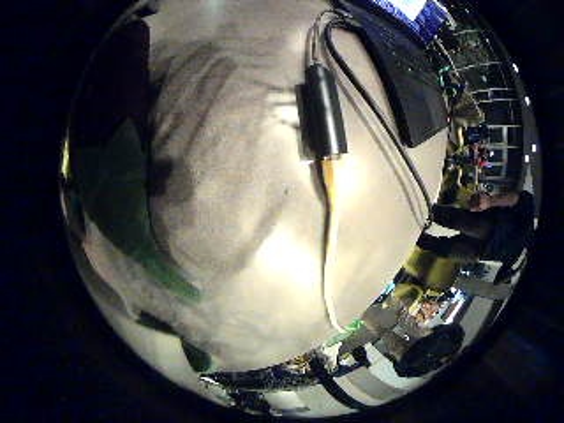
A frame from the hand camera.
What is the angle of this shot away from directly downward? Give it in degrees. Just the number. 20
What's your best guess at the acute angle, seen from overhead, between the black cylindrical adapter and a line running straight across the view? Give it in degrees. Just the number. 79
